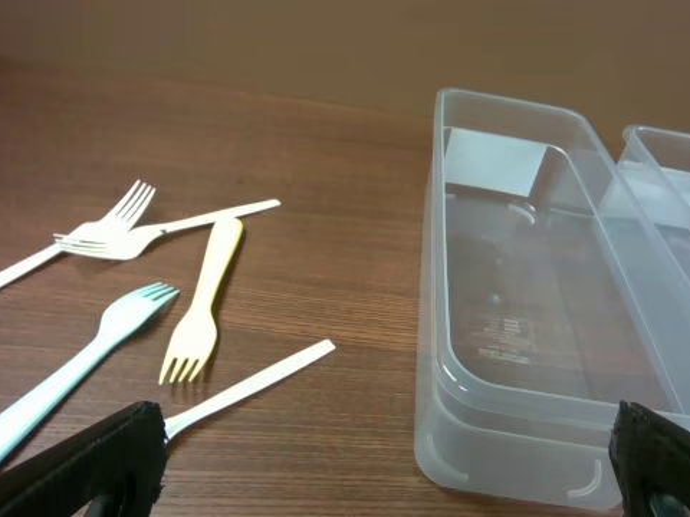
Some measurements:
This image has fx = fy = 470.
### If this photo were flipped left to right, which half would the white fork handle at 26,264 appear in, left or right?
Right

### To tow the white fork handle at 26,264 closer to the centre of the photo, which side of it should the rope be tied to, right or left?
Right

